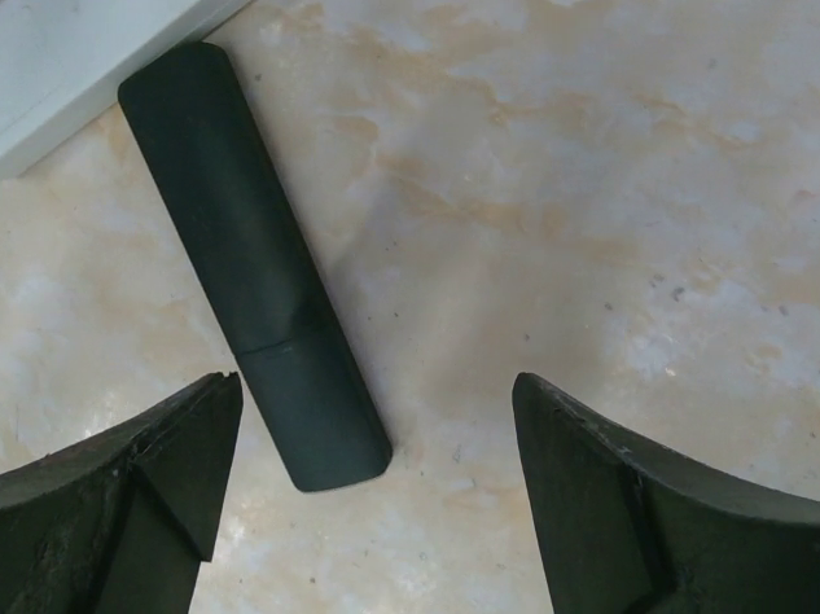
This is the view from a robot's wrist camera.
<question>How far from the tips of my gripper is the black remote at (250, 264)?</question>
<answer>5.8cm.</answer>
